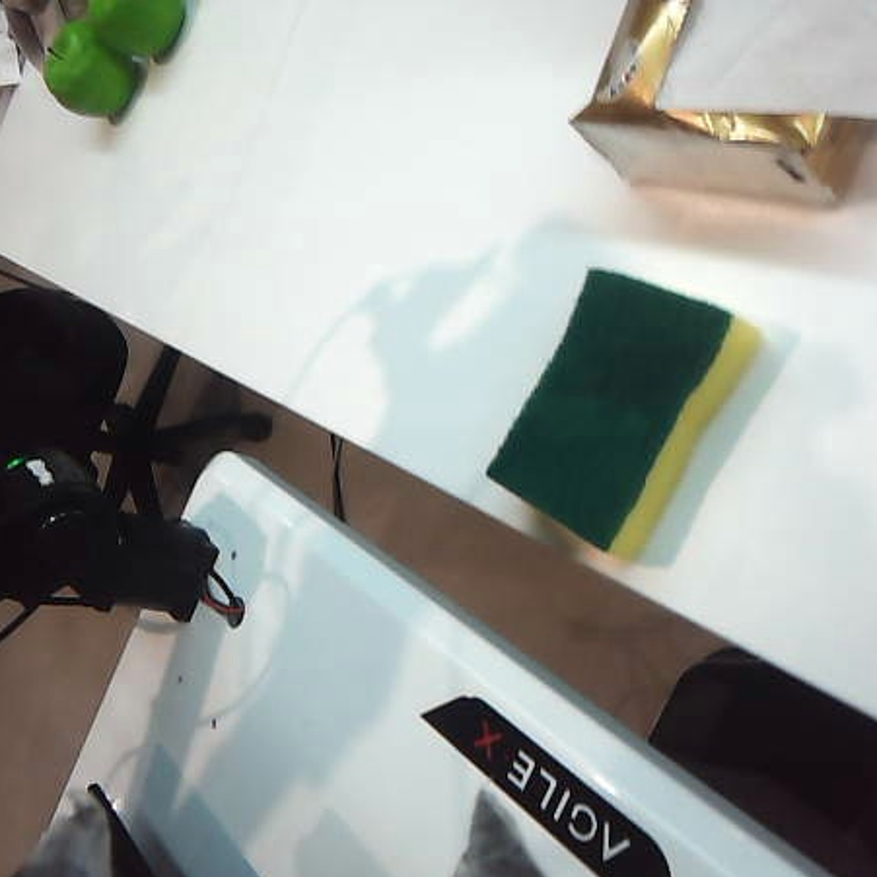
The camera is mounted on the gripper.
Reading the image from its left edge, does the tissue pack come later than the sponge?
yes
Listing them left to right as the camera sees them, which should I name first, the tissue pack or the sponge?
the sponge
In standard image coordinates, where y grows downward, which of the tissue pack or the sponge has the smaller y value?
the tissue pack
